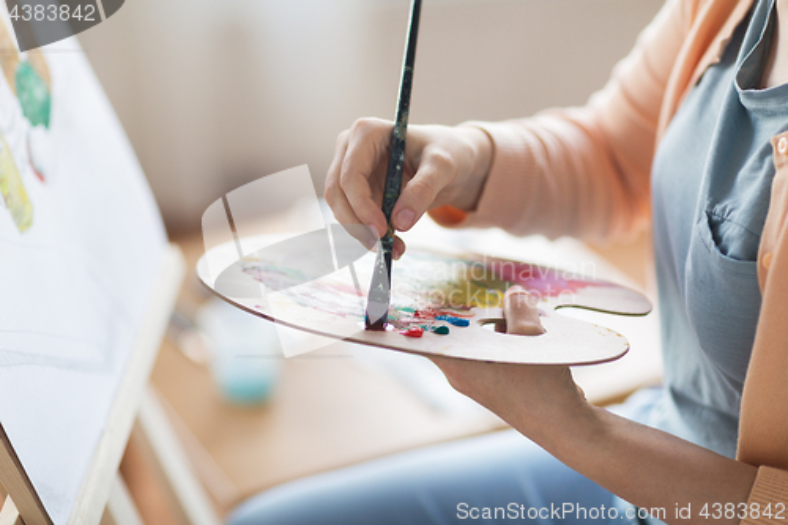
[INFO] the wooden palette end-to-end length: 370 millimetres
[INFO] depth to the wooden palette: 677 millimetres
